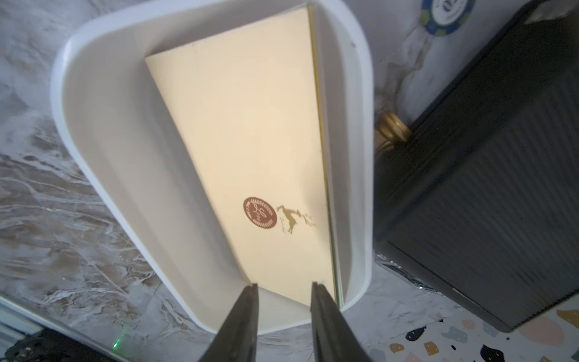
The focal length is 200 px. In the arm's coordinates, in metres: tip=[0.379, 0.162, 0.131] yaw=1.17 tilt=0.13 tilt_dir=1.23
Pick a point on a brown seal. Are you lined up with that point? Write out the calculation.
Brown seal: pixel (260, 213)
Going straight down, the gripper lands at: (276, 214)
Gap right in the picture ~ -0.012 m
Gap up in the picture ~ -0.004 m
Picture right, in the arm's axes = (cos(yaw), sin(yaw)) = (cos(1.17), sin(1.17)) = (0.390, 0.921)
Picture up, in the arm's axes = (-sin(yaw), cos(yaw)) = (-0.921, 0.390)
Move = gap right * picture right + gap up * picture up = -0.012 * (0.390, 0.921) + (-0.004) * (-0.921, 0.390) = (-0.001, -0.013) m
Target = tip + move = (0.379, 0.162) + (-0.001, -0.013) = (0.378, 0.149) m
Distance to move = sqrt((-0.001)**2 + (-0.013)**2) = 0.013 m
Lined up (within 0.02 m)? 0.013 < 0.02, so yes
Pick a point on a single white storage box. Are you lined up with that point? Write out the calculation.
Single white storage box: pixel (103, 140)
Going straight down, the gripper lands at: (276, 214)
Gap right in the picture ~ -0.099 m
Gap up in the picture ~ 0.055 m
Picture right, in the arm's axes = (cos(yaw), sin(yaw)) = (cos(1.17), sin(1.17)) = (0.390, 0.921)
Picture up, in the arm's axes = (-sin(yaw), cos(yaw)) = (-0.921, 0.390)
Move = gap right * picture right + gap up * picture up = -0.099 * (0.390, 0.921) + 0.055 * (-0.921, 0.390) = (-0.089, -0.070) m
Target = tip + move = (0.379, 0.162) + (-0.089, -0.070) = (0.290, 0.092) m
Distance to move = sqrt((-0.089)**2 + (-0.070)**2) = 0.113 m
Lined up (within 0.02 m)? 0.113 >= 0.02, so no
